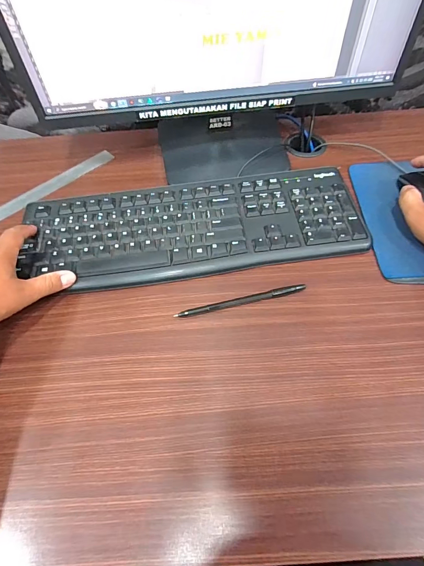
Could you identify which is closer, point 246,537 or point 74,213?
point 246,537

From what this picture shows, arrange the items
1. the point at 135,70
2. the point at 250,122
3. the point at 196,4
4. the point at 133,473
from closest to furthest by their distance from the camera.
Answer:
the point at 133,473 < the point at 196,4 < the point at 135,70 < the point at 250,122

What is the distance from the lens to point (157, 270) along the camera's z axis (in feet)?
1.33

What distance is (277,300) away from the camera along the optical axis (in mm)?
382

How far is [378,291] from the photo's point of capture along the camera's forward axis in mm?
387

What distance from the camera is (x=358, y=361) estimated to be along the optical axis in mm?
340

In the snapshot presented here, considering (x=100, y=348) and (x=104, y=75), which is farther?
(x=104, y=75)

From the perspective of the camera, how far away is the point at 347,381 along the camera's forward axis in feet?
1.08

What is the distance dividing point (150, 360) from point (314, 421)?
171 mm

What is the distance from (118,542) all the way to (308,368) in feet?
0.72

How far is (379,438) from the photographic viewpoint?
0.989 ft

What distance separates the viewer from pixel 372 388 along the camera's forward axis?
325 mm

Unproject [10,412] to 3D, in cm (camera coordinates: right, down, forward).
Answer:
(-19.7, 12.6, 33.0)

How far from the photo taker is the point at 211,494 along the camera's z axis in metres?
0.28

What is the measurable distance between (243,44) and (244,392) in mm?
409

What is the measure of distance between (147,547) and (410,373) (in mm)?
280

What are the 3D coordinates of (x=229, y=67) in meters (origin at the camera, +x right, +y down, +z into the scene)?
(0.023, -0.277, 0.434)

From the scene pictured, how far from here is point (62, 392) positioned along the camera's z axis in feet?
1.11

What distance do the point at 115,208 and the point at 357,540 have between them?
43.0 cm

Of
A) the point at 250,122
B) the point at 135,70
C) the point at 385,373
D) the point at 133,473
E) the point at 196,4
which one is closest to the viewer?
the point at 133,473

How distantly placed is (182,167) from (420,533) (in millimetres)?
498

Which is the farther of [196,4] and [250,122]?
[250,122]

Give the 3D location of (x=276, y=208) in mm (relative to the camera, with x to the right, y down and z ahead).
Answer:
(84, -97, 439)
